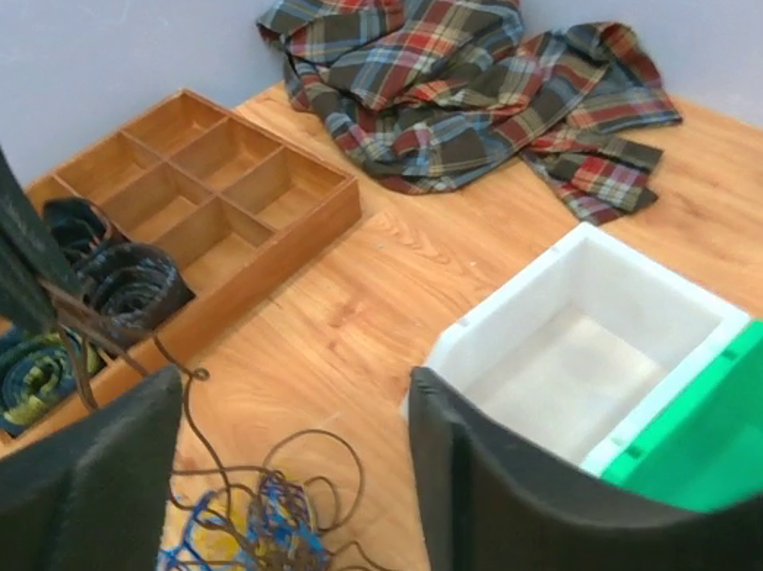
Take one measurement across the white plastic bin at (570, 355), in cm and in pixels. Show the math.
Actual size ≈ 12.0 cm
Edges: (518, 273), (658, 411)
Size in pixels = √((658 - 518)² + (411 - 273)²) = 197 px
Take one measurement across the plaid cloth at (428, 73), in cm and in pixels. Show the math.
Actual size ≈ 42.0 cm
Edges: (281, 50), (676, 112)
Size in pixels = √((676 - 281)² + (112 - 50)²) = 400 px
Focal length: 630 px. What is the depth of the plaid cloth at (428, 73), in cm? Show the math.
Distance from the camera = focal length × actual size / size in pixels = 630 × 42.0 / 400 = 66.2 cm
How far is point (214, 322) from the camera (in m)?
0.504
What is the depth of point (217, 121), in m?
0.653
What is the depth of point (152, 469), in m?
0.120
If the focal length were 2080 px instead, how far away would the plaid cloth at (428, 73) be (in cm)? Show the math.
Distance from the camera = focal length × actual size / size in pixels = 2080 × 42.0 / 400 = 218.4 cm
